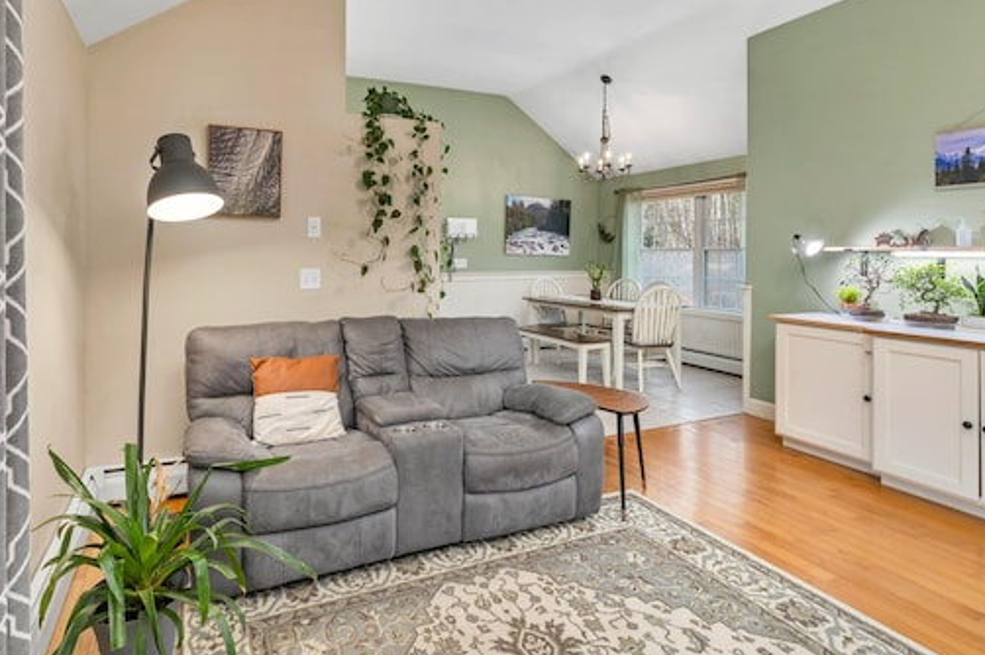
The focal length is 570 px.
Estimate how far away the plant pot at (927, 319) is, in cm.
314.3
